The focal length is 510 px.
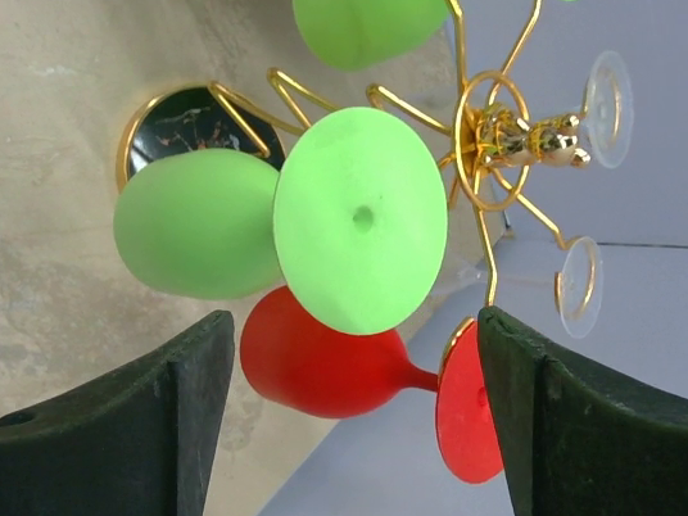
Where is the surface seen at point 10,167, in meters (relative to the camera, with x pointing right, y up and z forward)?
(-0.236, 0.064, 0.359)

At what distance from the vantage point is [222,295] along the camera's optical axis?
0.790 feet

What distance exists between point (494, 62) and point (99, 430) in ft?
2.338

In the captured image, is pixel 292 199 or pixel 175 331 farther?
pixel 175 331

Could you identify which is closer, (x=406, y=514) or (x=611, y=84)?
(x=611, y=84)

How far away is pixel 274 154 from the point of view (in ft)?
1.576

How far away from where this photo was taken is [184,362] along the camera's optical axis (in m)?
0.106

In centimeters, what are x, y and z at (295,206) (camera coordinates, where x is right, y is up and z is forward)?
(-1.4, 1.6, 15.2)

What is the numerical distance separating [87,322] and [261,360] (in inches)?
6.83

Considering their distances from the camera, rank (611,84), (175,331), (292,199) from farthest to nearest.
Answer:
(175,331) > (611,84) > (292,199)

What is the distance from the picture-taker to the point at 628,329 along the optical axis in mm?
576

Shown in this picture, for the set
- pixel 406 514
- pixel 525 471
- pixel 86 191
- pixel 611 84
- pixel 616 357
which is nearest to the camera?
pixel 525 471

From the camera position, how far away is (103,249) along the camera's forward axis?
40.3 centimetres

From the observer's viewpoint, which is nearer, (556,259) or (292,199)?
(292,199)

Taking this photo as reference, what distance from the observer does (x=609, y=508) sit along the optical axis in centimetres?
7.0

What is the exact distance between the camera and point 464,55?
0.212 m

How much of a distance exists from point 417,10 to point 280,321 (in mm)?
204

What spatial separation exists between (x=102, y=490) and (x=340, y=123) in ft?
0.393

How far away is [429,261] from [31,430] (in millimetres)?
141

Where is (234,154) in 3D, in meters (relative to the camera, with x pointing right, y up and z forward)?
(-0.052, 0.049, 0.241)

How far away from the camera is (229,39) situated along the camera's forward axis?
0.462 metres

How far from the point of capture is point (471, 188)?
244mm

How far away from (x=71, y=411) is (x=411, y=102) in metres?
0.609
